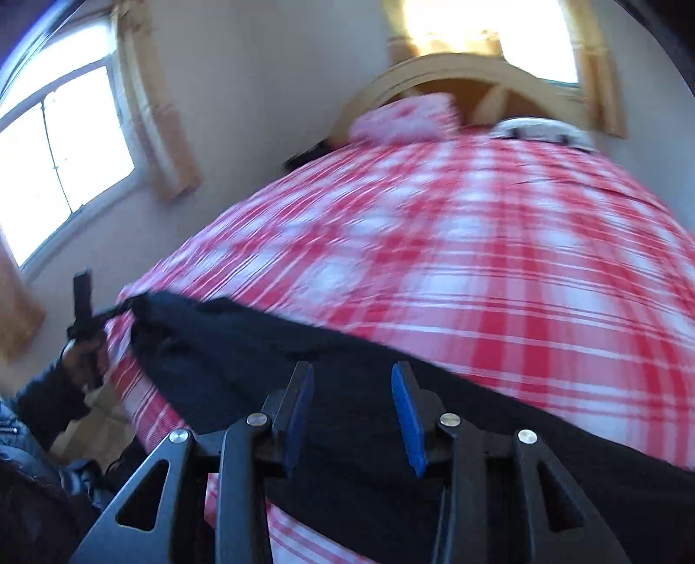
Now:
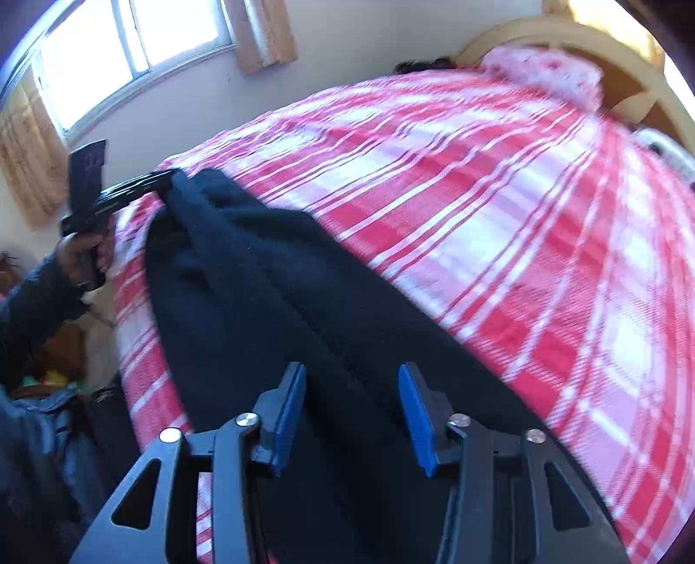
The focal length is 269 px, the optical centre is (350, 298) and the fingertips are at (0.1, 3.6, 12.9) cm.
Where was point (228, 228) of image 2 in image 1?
[196, 312]
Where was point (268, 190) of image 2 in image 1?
[205, 294]
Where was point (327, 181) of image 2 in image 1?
[240, 277]
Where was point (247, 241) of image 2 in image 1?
[211, 317]
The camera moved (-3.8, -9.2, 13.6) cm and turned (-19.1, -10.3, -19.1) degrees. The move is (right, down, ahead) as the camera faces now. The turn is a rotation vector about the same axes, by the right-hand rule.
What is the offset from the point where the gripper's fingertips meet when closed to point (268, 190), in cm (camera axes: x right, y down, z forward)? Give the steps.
In image 1: (205, 294)
Lens distortion: too large to triangulate
Depth by eye: about 28.1 cm
Right of the camera: about -9.4 cm
Down from the camera: about -12.4 cm
From the fingertips = (right, down, depth) - fingertips = (-9.4, -12.4, 28.1) - (0.1, 3.6, 12.9) = (-9.5, -16.0, 15.2) cm
Would the fingertips close on that exact spot? no
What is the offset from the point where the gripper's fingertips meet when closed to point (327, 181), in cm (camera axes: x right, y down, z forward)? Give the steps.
In image 1: (240, 277)
Lens distortion: too large to triangulate
Depth by eye: about 27.0 cm
Right of the camera: about -2.4 cm
Down from the camera: about -12.6 cm
From the fingertips = (right, down, depth) - fingertips = (-2.4, -12.6, 27.0) - (0.1, 3.6, 12.9) = (-2.5, -16.2, 14.1) cm
Would the fingertips close on that exact spot? no
